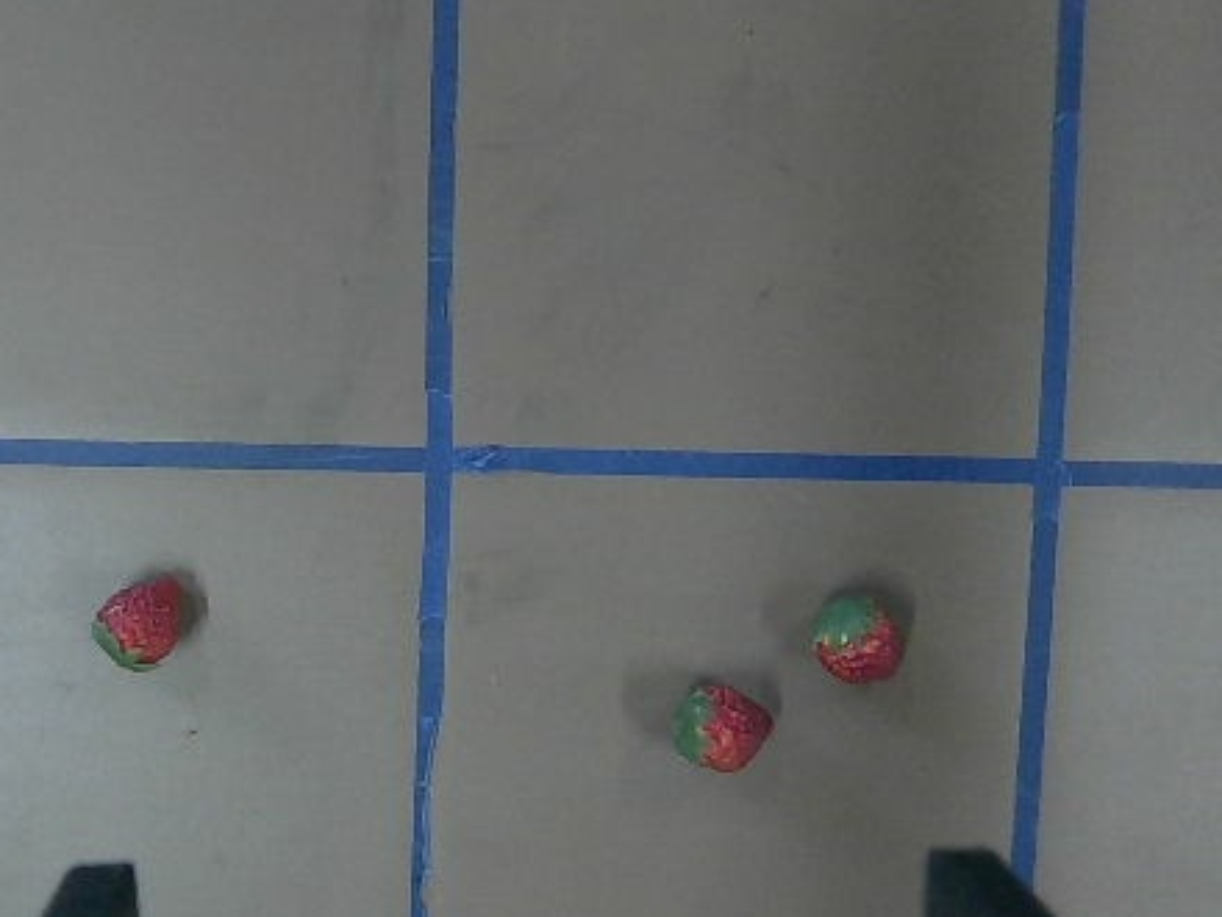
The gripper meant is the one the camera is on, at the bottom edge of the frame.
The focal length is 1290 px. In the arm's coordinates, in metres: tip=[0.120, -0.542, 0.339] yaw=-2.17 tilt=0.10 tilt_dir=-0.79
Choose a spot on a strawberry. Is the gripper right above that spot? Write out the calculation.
Strawberry: pixel (140, 621)
Spot straight below the gripper: (452, 565)
Offset right in the image ≈ -0.115 m
Offset up in the image ≈ -0.014 m
Image right, in the arm's axes = (cos(yaw), sin(yaw)) = (cos(-2.17), sin(-2.17)) = (-0.564, -0.826)
Image up, in the arm's axes = (-sin(yaw), cos(yaw)) = (0.826, -0.564)
Move = offset right · image right + offset up · image up = -0.115 · (-0.564, -0.826) + (-0.014) · (0.826, -0.564) = (0.053, 0.103) m
New position = tip + move = (0.120, -0.542) + (0.053, 0.103) = (0.173, -0.439) m
Distance to move = √(0.053² + 0.103²) = 0.116 m
Lined up (within 0.02 m)? 0.116 ≥ 0.02, so no
